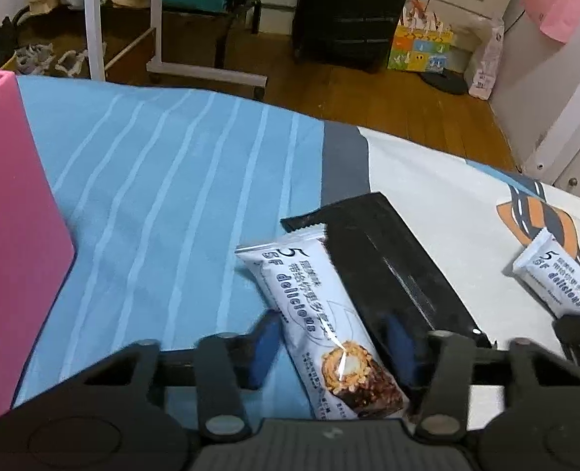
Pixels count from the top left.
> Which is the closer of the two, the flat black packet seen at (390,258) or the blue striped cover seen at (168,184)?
Depth-wise, of the flat black packet seen at (390,258) and the blue striped cover seen at (168,184), the nearer is the flat black packet.
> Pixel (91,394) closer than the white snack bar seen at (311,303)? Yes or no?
yes
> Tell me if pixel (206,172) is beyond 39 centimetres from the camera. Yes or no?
no
